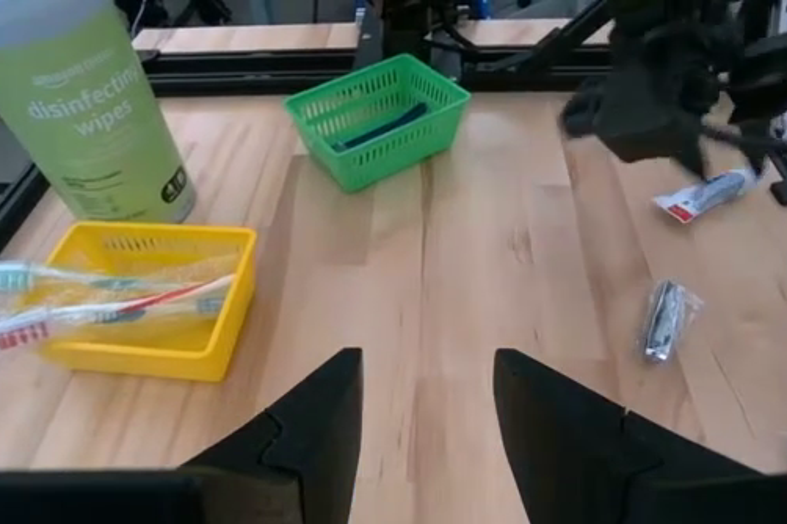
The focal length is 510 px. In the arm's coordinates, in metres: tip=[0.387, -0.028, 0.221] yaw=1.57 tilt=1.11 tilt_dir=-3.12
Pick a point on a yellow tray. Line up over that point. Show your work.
Yellow tray: at (124, 250)
Going straight down, the gripper lands: below the image
Offset right in the image ~ -0.230 m
Offset up in the image ~ 0.246 m
Image right, in the arm's axes = (cos(yaw), sin(yaw)) = (cos(1.57), sin(1.57)) = (0.001, 1.000)
Image up, in the arm's axes = (-sin(yaw), cos(yaw)) = (-1.000, 0.001)
Move = offset right * image right + offset up * image up = -0.230 * (0.001, 1.000) + 0.246 * (-1.000, 0.001) = (-0.246, -0.230) m
Target = tip + move = (0.387, -0.028) + (-0.246, -0.230) = (0.141, -0.258) m
Distance to move = sqrt((-0.246)**2 + (-0.230)**2) = 0.337 m
Lined up before the move (within 0.02 m)? 0.337 >= 0.02, so no
